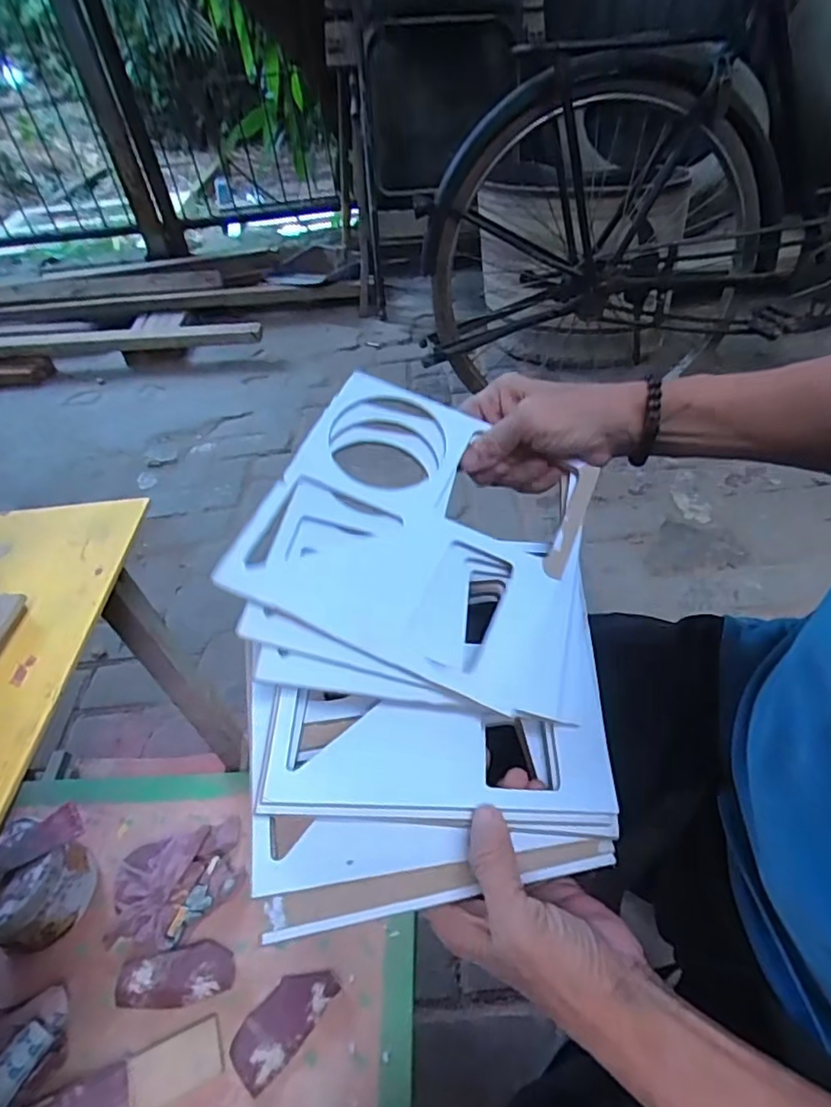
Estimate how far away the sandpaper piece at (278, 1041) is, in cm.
51.8
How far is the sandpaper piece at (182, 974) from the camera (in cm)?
54.5
